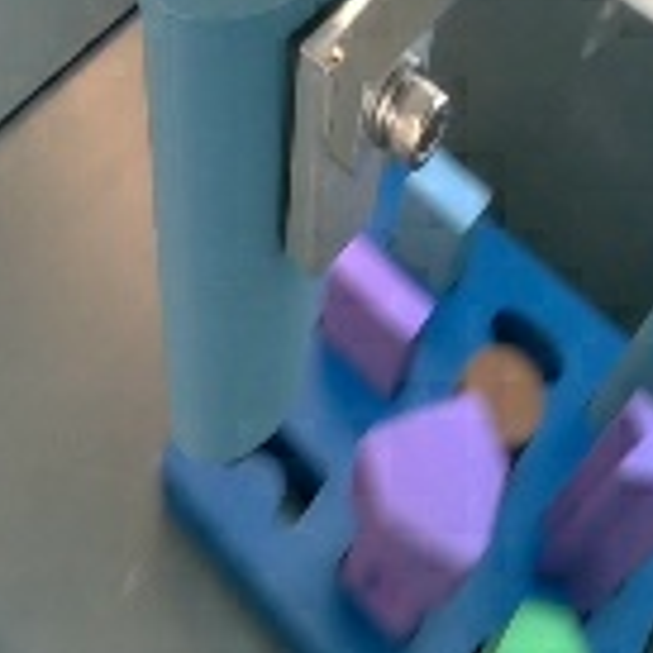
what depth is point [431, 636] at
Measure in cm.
~37.8 cm
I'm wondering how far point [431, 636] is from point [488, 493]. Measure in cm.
~10.2 cm
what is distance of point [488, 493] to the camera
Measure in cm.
~30.1 cm
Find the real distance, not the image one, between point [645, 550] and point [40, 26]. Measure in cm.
~47.7 cm
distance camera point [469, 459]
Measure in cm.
~30.5 cm
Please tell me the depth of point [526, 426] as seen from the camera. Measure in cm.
~37.4 cm
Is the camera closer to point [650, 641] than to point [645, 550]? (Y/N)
N
